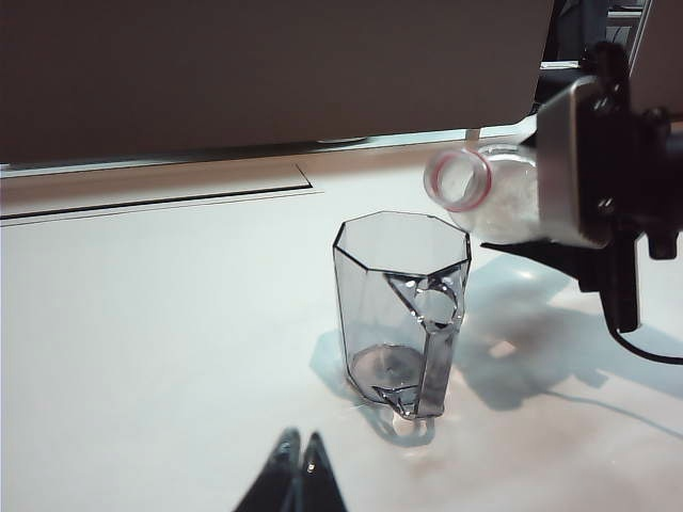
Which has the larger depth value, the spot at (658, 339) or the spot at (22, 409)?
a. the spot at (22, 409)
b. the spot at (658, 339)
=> b.
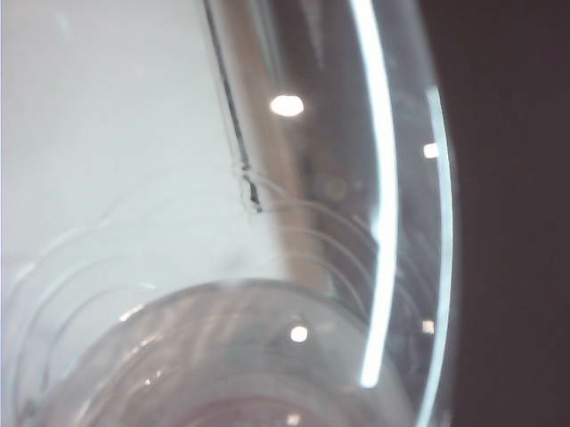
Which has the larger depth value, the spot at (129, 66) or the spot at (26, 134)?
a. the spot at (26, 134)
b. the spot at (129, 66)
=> b.
